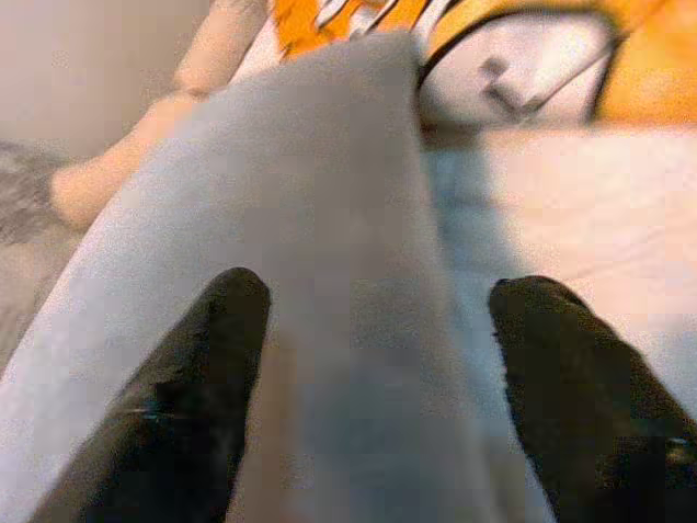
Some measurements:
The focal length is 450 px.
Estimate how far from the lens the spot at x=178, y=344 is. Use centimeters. about 7.3 centimeters
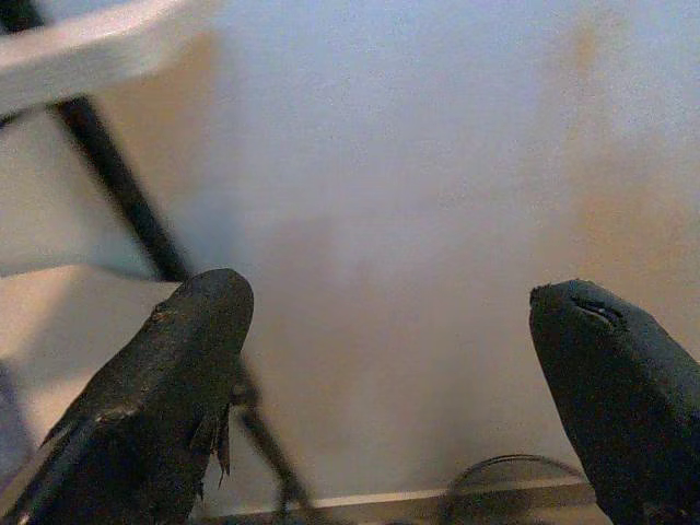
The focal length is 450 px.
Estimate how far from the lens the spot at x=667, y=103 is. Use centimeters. about 32.5 centimeters
